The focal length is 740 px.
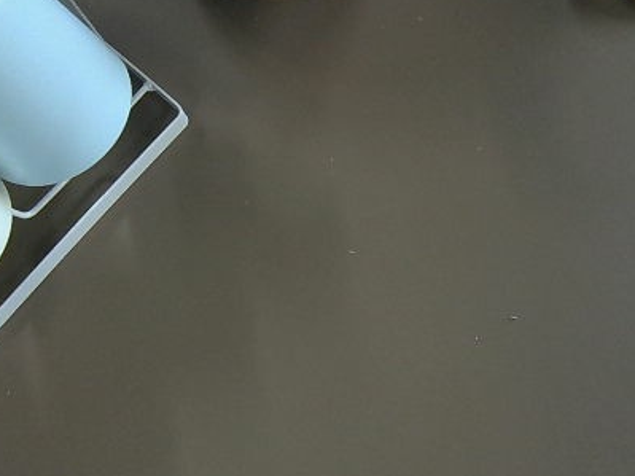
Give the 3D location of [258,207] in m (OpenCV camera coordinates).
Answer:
(-0.032, -0.016, 0.404)

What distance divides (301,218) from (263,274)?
0.036 m

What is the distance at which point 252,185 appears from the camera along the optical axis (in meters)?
0.407

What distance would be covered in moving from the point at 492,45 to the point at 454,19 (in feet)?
0.086

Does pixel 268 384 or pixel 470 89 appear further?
pixel 470 89

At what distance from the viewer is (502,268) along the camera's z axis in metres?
0.387

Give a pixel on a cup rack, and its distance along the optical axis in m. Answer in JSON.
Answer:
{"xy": [121, 206], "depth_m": 0.410}

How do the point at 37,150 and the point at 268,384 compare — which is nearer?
the point at 37,150

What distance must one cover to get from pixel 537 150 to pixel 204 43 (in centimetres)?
19.6

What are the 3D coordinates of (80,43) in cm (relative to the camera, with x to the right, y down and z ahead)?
(-9.6, -7.9, 30.5)

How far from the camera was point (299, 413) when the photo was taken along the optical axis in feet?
1.243

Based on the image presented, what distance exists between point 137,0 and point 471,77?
0.197 meters

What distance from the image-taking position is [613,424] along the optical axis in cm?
36.6

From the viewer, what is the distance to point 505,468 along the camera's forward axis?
0.365 m

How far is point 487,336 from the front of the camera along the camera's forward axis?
14.96 inches

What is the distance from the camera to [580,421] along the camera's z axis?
36.7 cm

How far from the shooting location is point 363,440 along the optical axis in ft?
1.225

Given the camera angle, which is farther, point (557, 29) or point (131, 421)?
point (557, 29)
